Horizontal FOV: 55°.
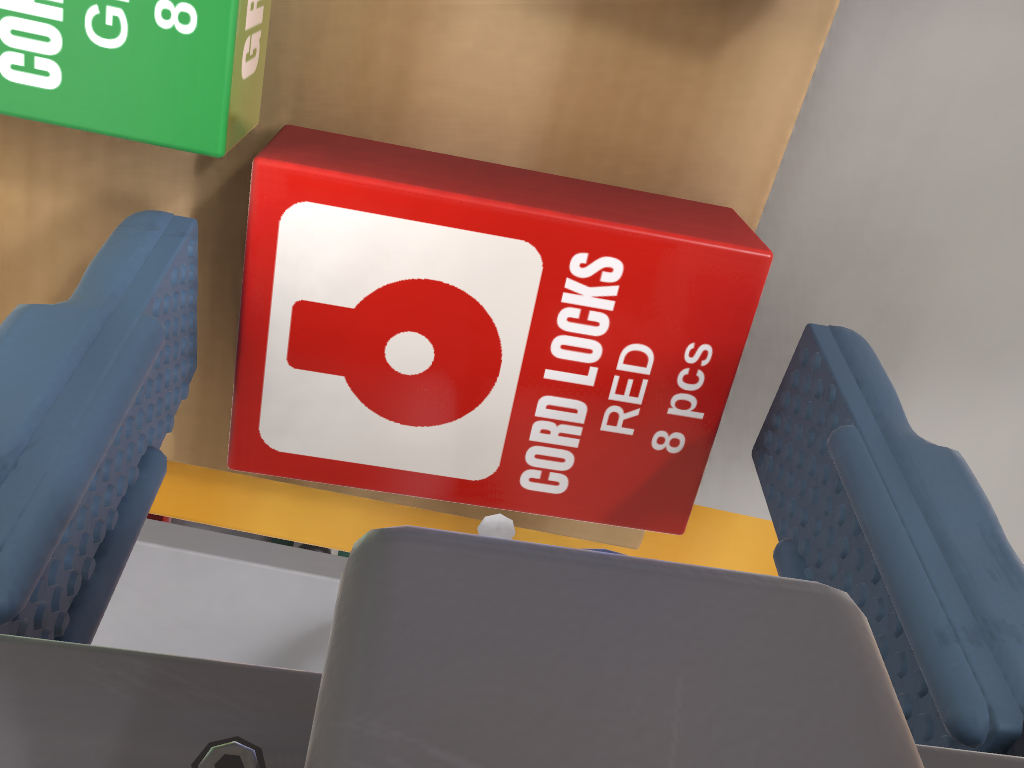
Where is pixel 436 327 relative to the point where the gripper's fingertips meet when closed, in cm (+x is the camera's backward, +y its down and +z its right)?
(0.9, -0.2, -0.9)

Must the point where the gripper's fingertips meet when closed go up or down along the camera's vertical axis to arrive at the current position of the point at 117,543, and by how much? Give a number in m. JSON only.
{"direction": "down", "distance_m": 0.026}

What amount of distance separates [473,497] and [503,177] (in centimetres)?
5.3

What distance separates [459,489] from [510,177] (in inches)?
2.04

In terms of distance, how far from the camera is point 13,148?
161 millimetres

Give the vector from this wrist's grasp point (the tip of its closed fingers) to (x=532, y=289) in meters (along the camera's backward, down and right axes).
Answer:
(0.011, -0.008, 0.005)

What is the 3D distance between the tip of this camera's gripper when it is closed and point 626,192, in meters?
0.034

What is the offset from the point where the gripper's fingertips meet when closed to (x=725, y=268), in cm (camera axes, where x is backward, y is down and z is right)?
(1.1, -1.1, 3.5)

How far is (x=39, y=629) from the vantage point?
10.2 centimetres

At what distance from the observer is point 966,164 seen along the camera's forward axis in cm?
17.7

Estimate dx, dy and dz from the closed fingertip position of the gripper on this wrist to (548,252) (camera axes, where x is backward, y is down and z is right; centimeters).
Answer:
(1.3, -1.3, 0.8)

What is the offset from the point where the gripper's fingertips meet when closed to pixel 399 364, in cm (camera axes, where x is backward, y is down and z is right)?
(0.6, 0.3, -1.5)

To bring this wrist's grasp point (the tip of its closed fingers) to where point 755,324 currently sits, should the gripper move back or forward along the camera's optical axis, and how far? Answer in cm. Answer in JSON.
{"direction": "forward", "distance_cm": 3.1}

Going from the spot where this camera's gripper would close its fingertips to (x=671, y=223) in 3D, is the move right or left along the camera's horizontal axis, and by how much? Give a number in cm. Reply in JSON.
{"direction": "right", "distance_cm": 2.7}

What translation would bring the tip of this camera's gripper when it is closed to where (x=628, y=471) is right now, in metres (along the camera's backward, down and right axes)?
(-0.004, 0.021, 0.022)

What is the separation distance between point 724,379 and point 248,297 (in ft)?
0.246

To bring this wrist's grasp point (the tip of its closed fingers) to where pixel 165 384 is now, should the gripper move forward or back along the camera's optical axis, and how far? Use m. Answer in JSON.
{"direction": "back", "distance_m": 0.019}

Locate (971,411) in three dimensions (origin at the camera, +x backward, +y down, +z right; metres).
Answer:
(-0.199, 0.006, 0.094)

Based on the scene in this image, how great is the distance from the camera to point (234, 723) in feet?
0.222

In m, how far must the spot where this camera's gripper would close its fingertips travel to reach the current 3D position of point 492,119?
0.038
